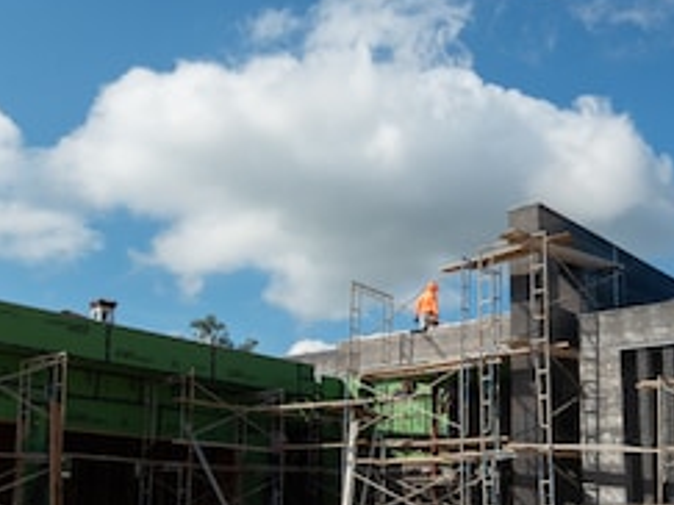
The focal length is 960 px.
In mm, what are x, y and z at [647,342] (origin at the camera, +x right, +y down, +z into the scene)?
(6018, 1774, 18350)

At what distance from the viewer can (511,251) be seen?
800 inches

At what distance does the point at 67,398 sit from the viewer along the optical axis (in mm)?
20788

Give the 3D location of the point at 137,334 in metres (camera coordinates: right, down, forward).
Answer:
(-4.60, 1.93, 22.05)

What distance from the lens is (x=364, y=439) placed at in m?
24.2

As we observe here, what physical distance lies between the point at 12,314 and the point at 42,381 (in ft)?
5.46

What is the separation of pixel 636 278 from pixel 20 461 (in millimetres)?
14882

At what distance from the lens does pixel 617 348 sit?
18.7m

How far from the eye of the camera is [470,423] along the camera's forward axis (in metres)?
23.1

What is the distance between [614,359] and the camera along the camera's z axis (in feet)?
61.3

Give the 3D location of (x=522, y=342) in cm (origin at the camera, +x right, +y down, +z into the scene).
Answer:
(388, 191, 1978)

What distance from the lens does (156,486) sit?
22930 mm

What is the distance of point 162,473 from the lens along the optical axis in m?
23.1

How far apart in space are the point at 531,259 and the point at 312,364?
8987 mm

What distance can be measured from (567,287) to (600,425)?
3446 millimetres

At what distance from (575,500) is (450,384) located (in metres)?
5.25

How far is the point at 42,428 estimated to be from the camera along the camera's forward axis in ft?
65.5
